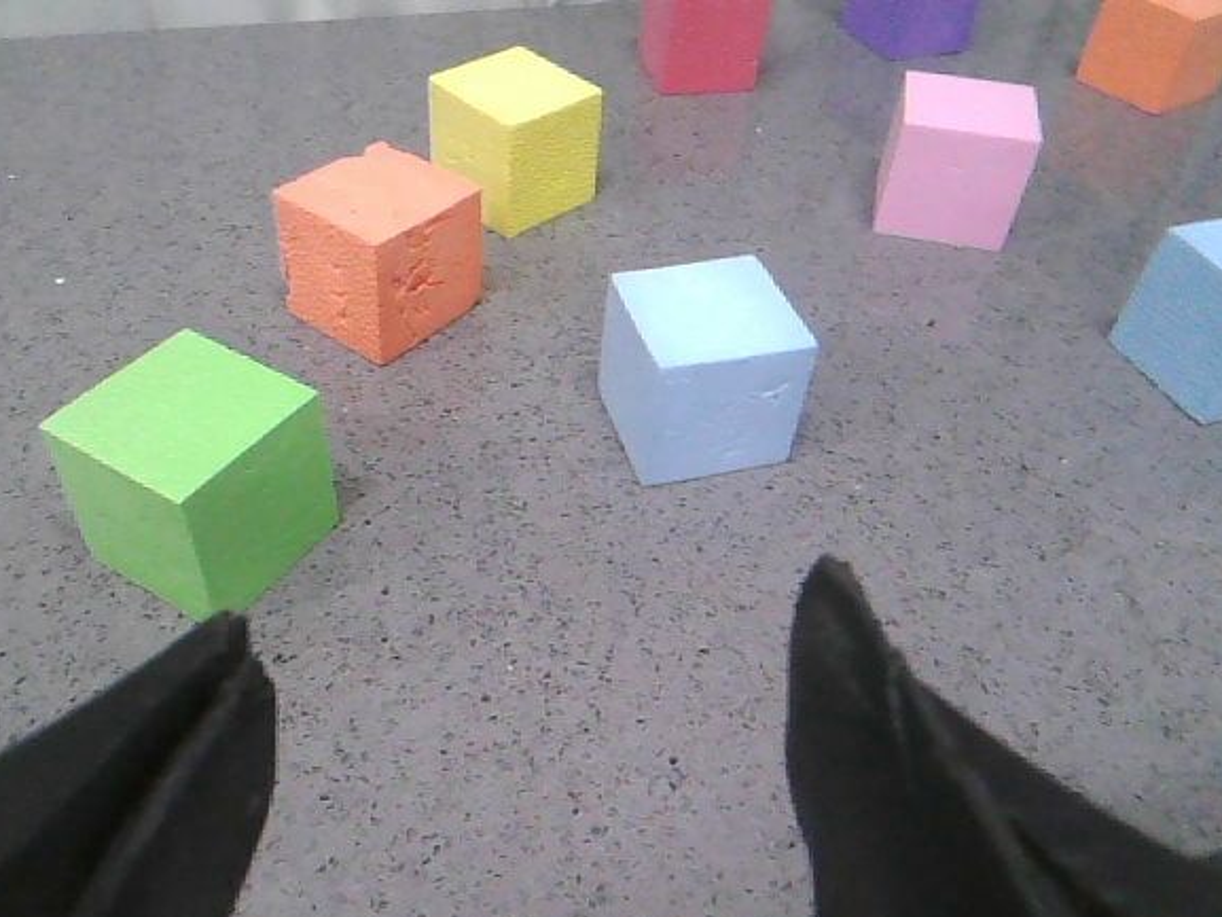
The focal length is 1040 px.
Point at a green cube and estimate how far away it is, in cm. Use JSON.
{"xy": [195, 466], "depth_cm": 30.6}
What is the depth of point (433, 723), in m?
0.317
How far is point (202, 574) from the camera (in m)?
0.319
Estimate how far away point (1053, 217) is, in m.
0.539
